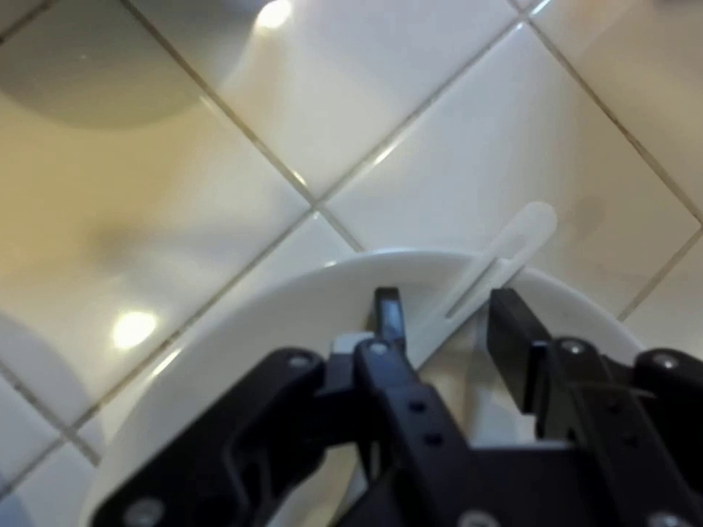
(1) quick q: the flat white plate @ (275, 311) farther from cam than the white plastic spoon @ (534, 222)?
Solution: nope
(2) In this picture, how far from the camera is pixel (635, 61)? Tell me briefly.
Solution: The depth of pixel (635, 61) is 222 millimetres.
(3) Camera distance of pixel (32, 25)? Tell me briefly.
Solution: The range from the camera to pixel (32, 25) is 182 millimetres.
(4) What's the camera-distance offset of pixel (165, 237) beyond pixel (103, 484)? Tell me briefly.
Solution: Relative to pixel (103, 484), pixel (165, 237) is further back by 34 millimetres.
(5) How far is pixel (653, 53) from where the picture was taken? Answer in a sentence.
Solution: The distance from the camera to pixel (653, 53) comes out to 223 millimetres.
